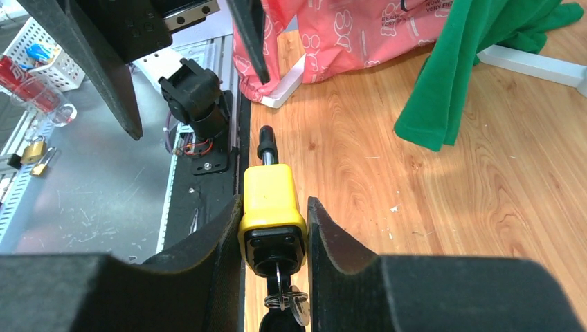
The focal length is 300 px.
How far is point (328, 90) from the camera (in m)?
0.581
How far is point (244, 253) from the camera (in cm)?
11.0
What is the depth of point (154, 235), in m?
0.491
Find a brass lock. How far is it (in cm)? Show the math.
Position in the image: (33, 152)
Edge pixels: (23, 163), (44, 140)
Size in pixels = sqrt((44 - 23)**2 + (163 - 140)**2) = 31 px
Physical size ~ 6.5 cm
Distance = focal length * physical size / size in pixels = 300 * 6.5 / 31 = 62.9 cm
